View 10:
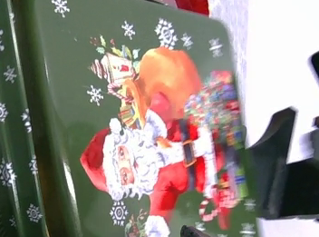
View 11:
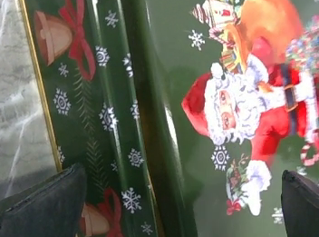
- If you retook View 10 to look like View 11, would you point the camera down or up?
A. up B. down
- B
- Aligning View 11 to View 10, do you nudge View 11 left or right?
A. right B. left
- B
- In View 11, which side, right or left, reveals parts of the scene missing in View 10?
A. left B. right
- A
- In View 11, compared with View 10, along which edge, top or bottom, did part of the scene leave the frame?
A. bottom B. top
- B
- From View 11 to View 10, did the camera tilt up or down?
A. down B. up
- B
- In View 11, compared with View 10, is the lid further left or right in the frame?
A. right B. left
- A
